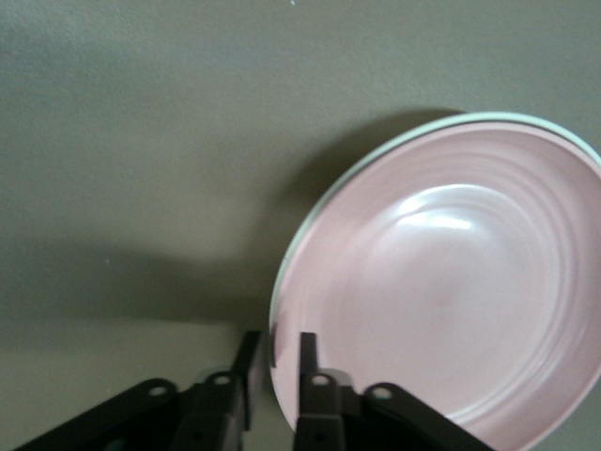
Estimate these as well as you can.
The TCP must translate sideways to align with the pale pink plate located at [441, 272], by 8.0 centimetres right.
In the tool frame, the up-or-down offset from the tool line to the pale pink plate is 3.8 centimetres up.
